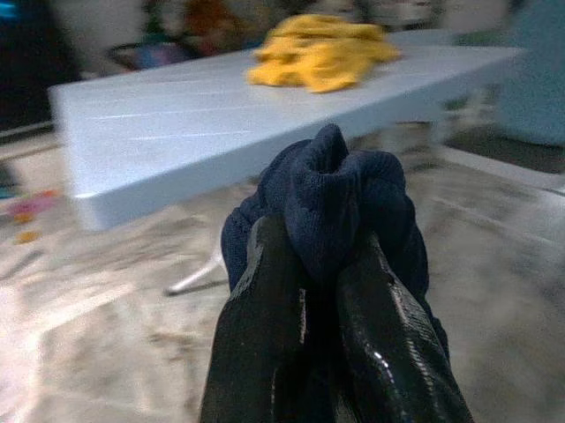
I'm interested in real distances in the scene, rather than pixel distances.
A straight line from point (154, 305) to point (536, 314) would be 115.3 centimetres long.
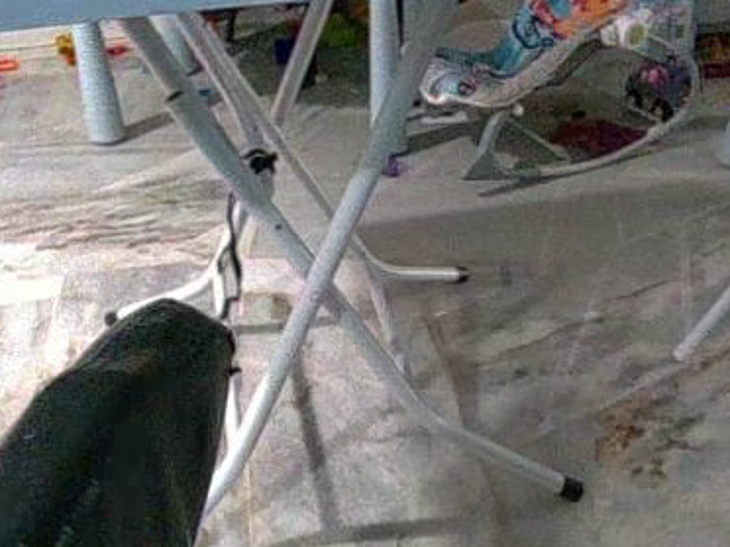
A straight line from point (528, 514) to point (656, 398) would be 28.2 centimetres long.
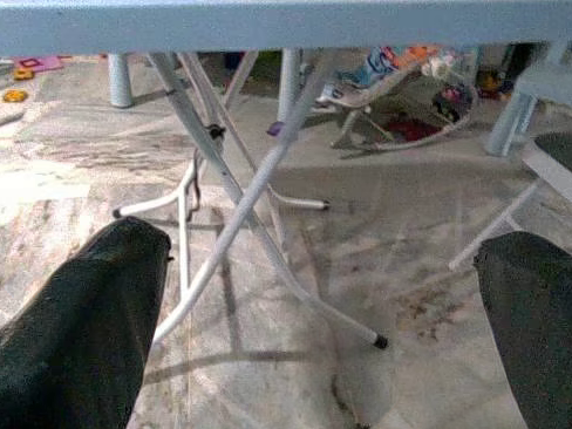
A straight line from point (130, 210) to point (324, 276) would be 52.2 centimetres long.
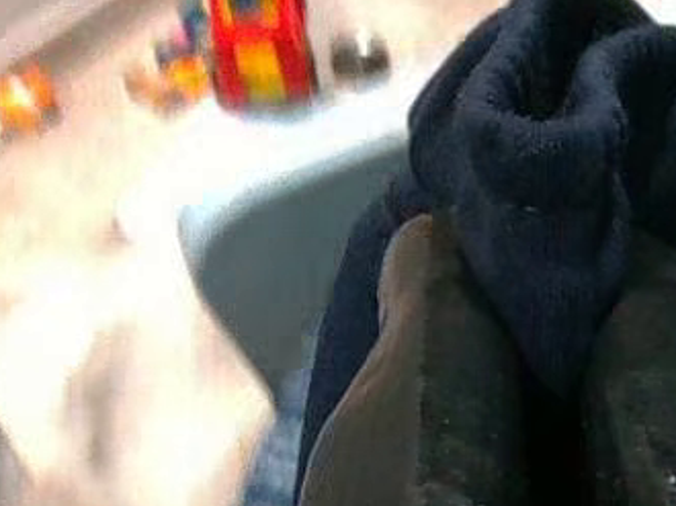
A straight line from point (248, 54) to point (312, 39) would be 18.9 centimetres long.
